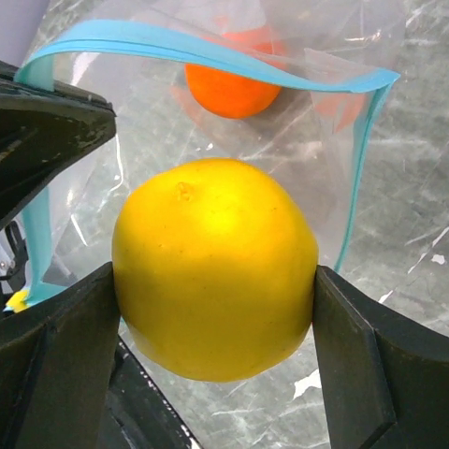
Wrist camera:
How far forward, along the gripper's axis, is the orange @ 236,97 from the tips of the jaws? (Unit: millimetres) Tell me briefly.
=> Around 172 millimeters to go.
